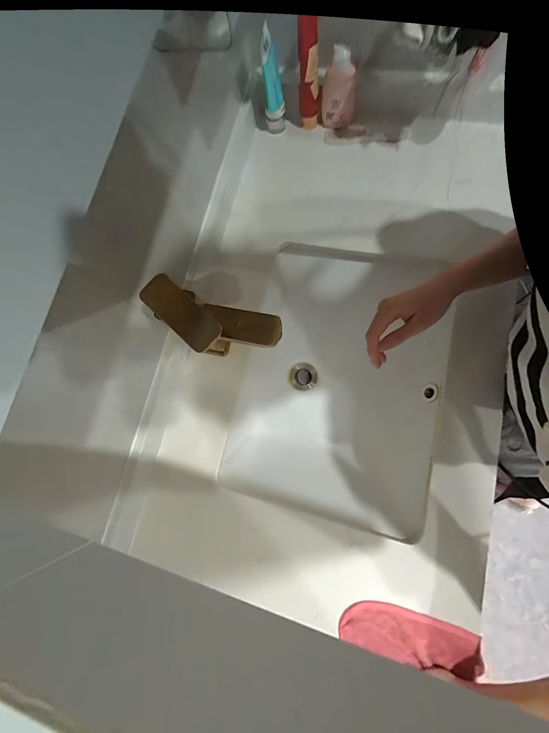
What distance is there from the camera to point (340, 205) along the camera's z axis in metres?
0.528

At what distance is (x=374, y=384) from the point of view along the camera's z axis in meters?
0.583

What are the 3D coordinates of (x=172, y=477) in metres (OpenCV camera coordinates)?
(-0.155, 0.168, 0.436)

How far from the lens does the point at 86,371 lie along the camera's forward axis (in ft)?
1.012

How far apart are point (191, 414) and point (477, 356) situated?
43.6 cm

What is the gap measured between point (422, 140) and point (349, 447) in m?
0.578

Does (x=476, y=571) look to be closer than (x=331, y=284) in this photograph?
Yes

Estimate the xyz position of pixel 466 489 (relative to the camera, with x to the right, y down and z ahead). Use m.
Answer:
(0.267, 0.170, 0.398)

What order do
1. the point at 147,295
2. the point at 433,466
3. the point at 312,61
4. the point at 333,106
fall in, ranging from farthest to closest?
1. the point at 333,106
2. the point at 312,61
3. the point at 433,466
4. the point at 147,295

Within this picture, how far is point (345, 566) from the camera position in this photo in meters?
0.396

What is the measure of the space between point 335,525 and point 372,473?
17.9cm

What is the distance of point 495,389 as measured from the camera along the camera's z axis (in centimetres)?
41.3

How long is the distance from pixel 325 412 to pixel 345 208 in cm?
38.8

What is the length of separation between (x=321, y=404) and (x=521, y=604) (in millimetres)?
1187

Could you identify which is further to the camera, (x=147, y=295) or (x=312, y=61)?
(x=312, y=61)

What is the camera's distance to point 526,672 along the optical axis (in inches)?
37.90

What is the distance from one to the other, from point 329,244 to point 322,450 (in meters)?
0.386

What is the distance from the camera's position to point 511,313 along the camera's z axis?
40.1 centimetres

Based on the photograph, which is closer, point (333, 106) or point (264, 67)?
point (264, 67)

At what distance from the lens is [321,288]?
1.902ft

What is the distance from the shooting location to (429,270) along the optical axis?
0.504 metres

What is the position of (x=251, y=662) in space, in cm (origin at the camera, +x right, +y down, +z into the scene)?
(-0.6, 7.7, 7.5)

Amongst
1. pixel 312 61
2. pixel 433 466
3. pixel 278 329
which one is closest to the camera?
pixel 278 329
